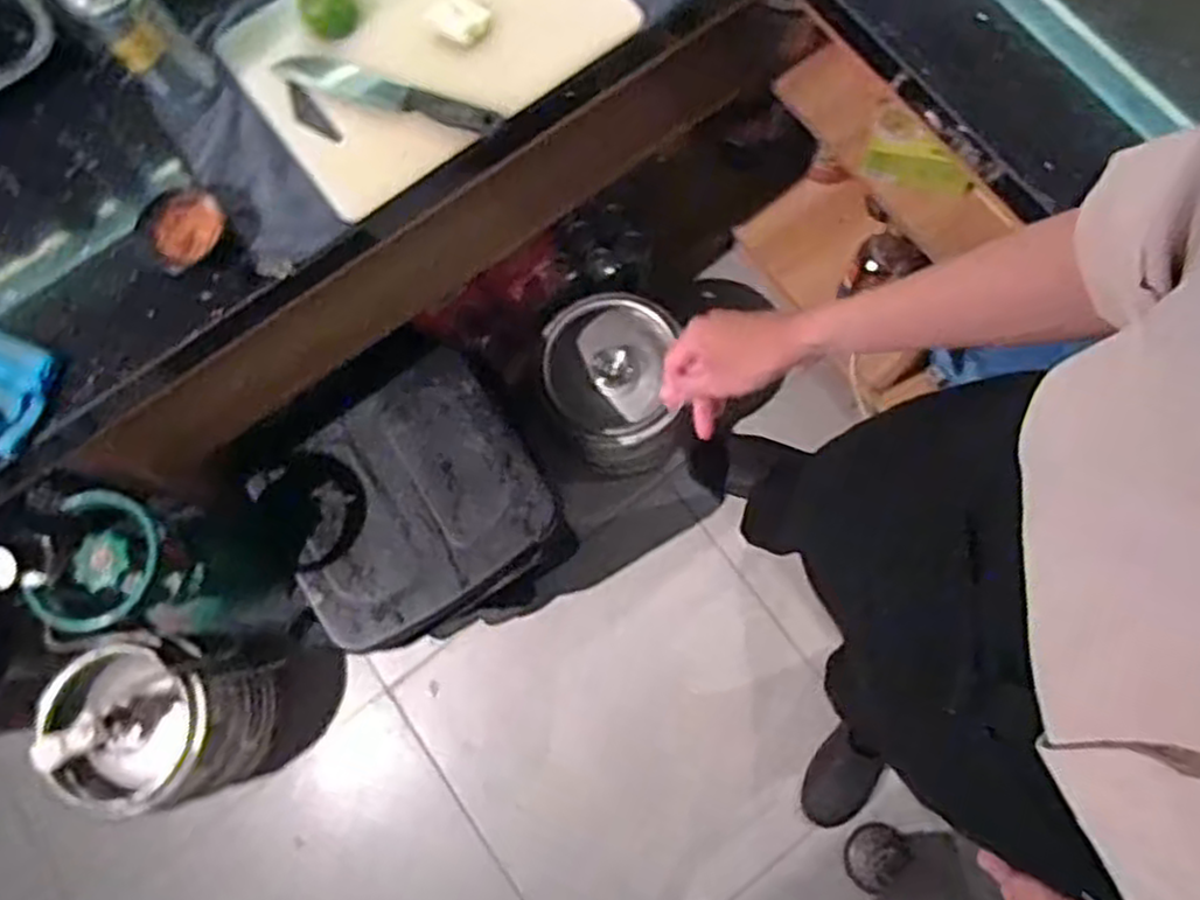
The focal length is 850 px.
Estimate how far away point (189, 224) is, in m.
0.766
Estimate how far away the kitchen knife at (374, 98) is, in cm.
80.3
